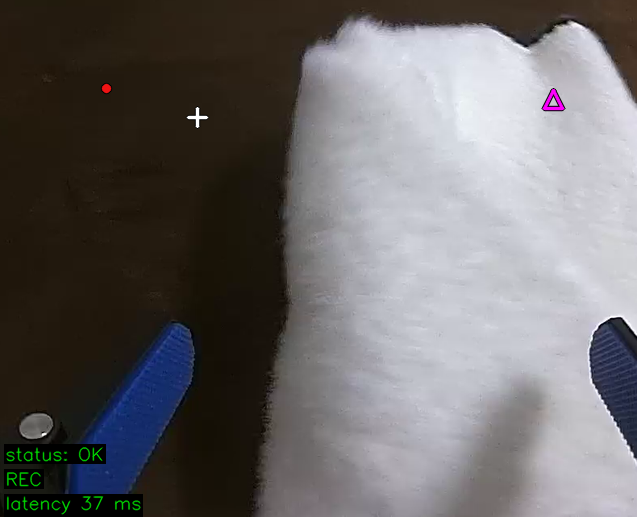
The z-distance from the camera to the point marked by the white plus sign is twenty-six centimetres.
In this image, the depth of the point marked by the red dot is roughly twenty-seven centimetres.
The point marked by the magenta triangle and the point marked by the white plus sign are twenty centimetres apart.
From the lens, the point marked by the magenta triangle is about twenty-four centimetres away.
